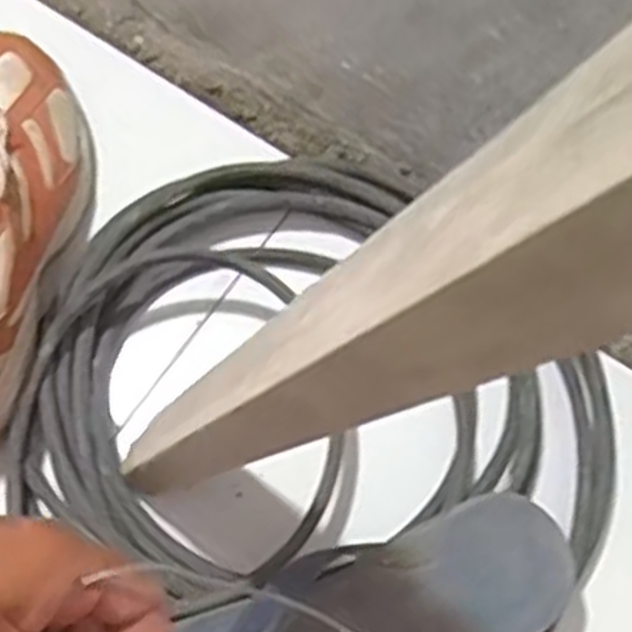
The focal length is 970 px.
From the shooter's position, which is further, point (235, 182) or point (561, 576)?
point (235, 182)

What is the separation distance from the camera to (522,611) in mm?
540

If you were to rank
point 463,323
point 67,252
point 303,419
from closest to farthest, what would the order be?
point 463,323
point 303,419
point 67,252

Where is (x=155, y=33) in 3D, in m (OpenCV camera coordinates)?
(-0.121, -0.212, 0.739)

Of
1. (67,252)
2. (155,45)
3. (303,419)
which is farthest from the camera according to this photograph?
(155,45)

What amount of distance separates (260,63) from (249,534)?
32.7cm

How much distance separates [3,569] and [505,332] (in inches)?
7.53

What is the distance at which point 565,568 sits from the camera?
1.781ft

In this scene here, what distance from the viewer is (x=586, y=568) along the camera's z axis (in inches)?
23.25

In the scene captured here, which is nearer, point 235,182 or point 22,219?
point 22,219

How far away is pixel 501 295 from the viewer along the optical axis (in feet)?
0.562

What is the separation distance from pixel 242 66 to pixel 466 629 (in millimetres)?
422

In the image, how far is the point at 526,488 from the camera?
59.3cm

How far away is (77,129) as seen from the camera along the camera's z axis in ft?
2.160

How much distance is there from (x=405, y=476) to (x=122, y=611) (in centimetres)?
30.4

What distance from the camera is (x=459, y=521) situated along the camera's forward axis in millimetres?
545

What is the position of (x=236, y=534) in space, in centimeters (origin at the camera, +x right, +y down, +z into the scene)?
(-4.9, 13.5, 59.6)

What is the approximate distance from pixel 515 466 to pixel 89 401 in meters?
0.268

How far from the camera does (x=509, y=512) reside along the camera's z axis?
54.5 centimetres

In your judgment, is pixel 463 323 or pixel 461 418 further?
pixel 461 418

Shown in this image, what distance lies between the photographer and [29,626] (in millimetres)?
304

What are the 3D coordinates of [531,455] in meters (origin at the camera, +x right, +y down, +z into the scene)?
(0.132, 0.086, 0.597)

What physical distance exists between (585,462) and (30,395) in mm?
340
